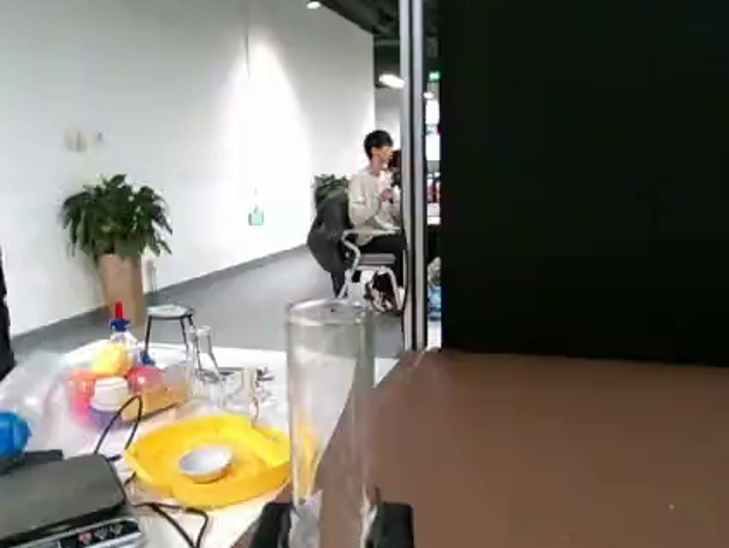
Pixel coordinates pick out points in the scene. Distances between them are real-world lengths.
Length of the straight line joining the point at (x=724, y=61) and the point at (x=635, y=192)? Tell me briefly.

Roughly 24.5 cm.

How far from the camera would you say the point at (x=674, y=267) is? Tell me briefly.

Somewhere near 116.6 cm.

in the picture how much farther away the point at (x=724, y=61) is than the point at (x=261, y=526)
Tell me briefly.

Roughly 96.8 cm farther from the camera.

